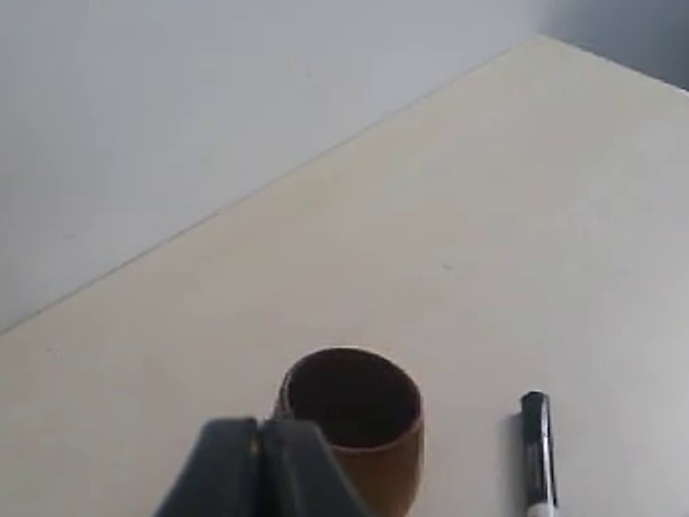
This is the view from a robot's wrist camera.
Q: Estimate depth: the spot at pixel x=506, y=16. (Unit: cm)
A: I'd say 86.0 centimetres.
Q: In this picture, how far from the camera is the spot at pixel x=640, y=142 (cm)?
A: About 79.9 centimetres.
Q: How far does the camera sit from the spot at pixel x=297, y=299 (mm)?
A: 619 millimetres, roughly.
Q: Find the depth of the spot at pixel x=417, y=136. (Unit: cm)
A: Maybe 78.2 centimetres.
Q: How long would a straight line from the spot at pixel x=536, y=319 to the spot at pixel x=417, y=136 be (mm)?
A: They're about 217 millimetres apart.
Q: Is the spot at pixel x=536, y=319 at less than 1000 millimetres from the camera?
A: yes
